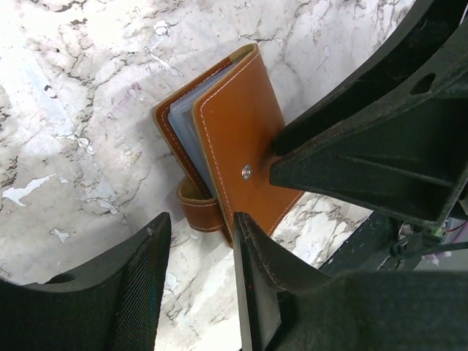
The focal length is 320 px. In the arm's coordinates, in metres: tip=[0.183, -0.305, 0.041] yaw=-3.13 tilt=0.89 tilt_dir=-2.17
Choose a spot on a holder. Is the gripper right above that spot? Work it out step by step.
Holder: at (248, 140)
Where the gripper would land: (188, 213)
Gap right in the image ≈ 0.033 m
Gap up in the image ≈ 0.036 m
Image right, in the arm's axes = (cos(yaw), sin(yaw)) = (cos(-3.13), sin(-3.13)) = (-1.000, -0.012)
Image up, in the arm's axes = (-sin(yaw), cos(yaw)) = (0.012, -1.000)
Move = gap right × image right + gap up × image up = 0.033 × (-1.000, -0.012) + 0.036 × (0.012, -1.000) = (-0.033, -0.036) m
Goal = tip + move = (0.183, -0.305) + (-0.033, -0.036) = (0.150, -0.341) m
Distance to move = √((-0.033)² + (-0.036)²) = 0.049 m
Lined up (within 0.02 m)? 0.049 ≥ 0.02, so no
